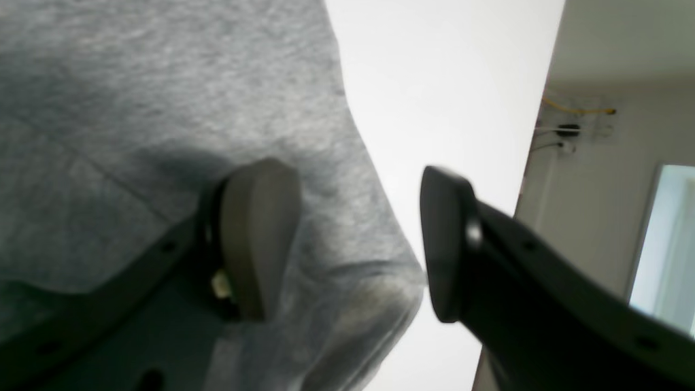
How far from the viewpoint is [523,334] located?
6.9cm

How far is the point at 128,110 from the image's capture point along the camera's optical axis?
4.97 inches

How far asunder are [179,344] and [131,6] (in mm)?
111

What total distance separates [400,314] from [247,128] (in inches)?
3.93

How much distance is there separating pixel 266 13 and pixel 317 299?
0.12m

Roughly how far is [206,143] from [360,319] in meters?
0.09

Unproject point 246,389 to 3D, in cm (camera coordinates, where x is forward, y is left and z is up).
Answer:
(12.3, 3.4, -6.6)

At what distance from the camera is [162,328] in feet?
0.23

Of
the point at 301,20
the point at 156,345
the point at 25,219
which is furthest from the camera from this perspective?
the point at 301,20

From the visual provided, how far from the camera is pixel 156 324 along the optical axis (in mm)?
68

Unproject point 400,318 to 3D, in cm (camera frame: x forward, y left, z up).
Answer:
(15.7, -2.2, -5.3)

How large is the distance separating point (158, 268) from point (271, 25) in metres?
0.11

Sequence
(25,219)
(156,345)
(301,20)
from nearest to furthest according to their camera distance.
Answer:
(156,345) < (25,219) < (301,20)

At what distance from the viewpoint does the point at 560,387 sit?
0.06 m

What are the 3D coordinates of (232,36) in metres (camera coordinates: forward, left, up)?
(0.143, 0.043, 0.060)

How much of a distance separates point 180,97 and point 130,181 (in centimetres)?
3.4

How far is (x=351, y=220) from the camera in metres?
0.17

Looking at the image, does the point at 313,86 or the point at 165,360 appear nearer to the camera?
the point at 165,360

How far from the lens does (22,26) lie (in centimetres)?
11.0

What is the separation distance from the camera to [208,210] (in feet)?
0.28

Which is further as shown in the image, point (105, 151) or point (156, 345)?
point (105, 151)

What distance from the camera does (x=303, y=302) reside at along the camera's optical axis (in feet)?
0.50

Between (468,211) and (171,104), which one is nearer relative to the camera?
(468,211)
